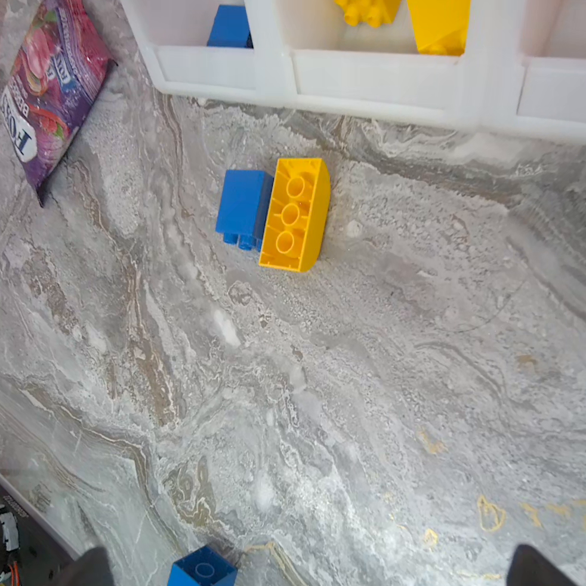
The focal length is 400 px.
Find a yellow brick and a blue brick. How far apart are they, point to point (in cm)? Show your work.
Yellow brick: pixel (301, 191), depth ≈ 25.6 cm
Blue brick: pixel (201, 579), depth ≈ 26.7 cm
Offset in the image plane ≈ 24.5 cm
Depth offset = 26.7 - 25.6 = 1.1 cm
Straight-line distance = √(offset in the image plane² + depth offset²) = √(24.5² + 1.1²) = 24.5 cm
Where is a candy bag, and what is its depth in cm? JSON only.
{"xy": [62, 61], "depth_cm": 36.9}
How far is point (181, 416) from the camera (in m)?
0.32
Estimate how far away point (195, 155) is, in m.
0.32
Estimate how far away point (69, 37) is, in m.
0.37
